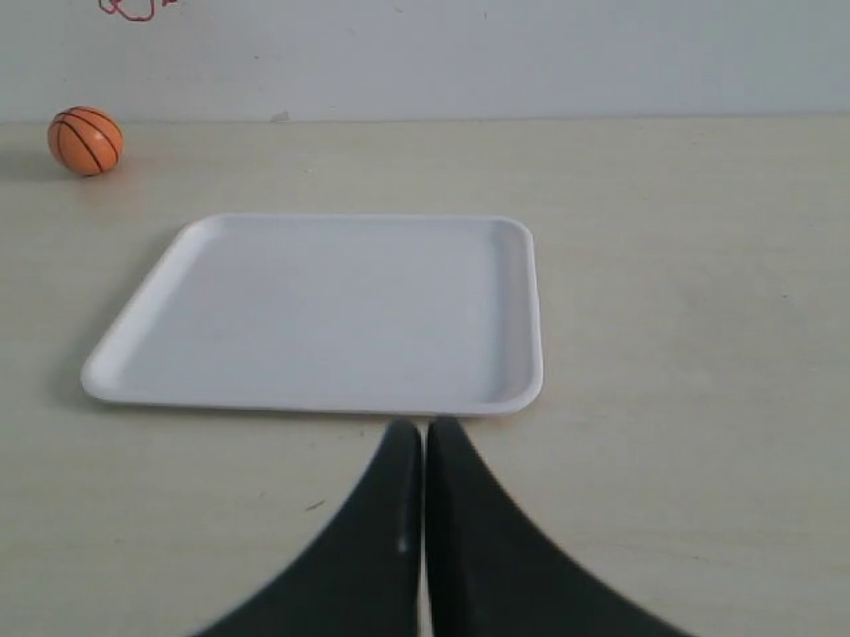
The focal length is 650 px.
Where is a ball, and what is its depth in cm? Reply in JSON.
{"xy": [86, 140], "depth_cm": 56.4}
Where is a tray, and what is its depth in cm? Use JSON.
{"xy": [134, 378], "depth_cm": 38.1}
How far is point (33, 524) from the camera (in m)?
0.308
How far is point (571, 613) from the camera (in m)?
0.062
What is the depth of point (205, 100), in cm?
67.1
